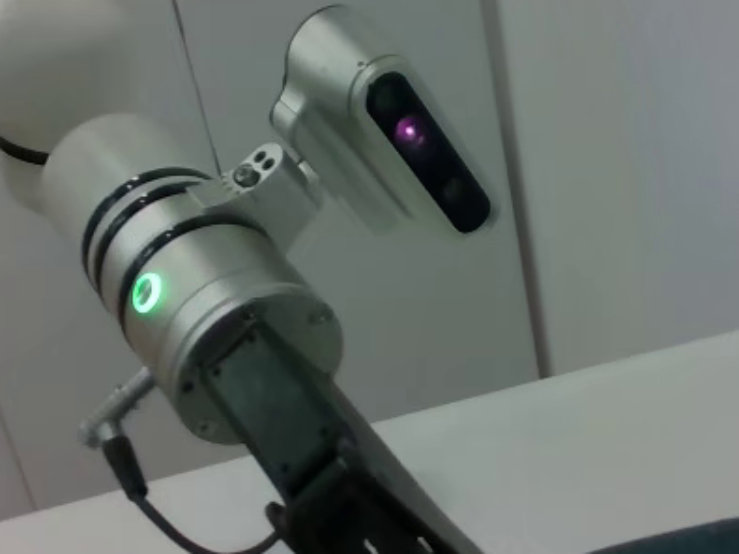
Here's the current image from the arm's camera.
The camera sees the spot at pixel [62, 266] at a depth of 1.51m.
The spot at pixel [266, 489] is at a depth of 0.72m.
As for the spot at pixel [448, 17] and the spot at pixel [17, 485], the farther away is the spot at pixel [17, 485].
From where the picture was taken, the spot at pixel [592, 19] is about 0.99m away.
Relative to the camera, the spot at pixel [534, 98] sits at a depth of 1.25m.
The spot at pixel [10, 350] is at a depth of 1.56m.
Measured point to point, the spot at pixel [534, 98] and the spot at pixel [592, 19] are 0.27m apart.
